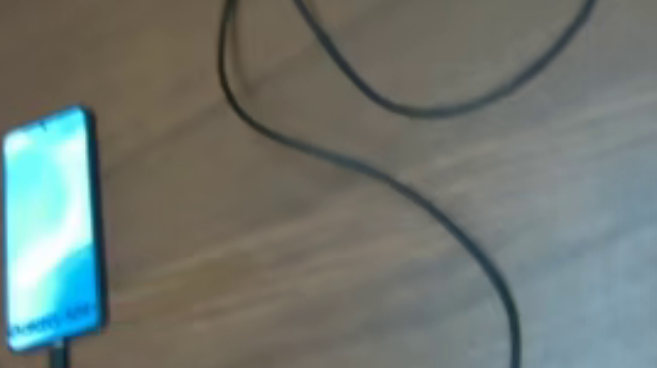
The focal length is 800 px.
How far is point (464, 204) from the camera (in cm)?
45.7
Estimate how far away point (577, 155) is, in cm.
44.5
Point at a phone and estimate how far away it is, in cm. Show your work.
Position in the image: (55, 268)
Opposite edges: (52, 116), (56, 342)
Apparent span = sqrt((56 - 52)**2 + (342 - 116)**2) = 226 px
Actual span ~ 15.8 cm
Distance = focal length * actual span / apparent span = 800 * 15.8 / 226 = 55.9 cm
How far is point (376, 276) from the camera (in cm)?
46.1
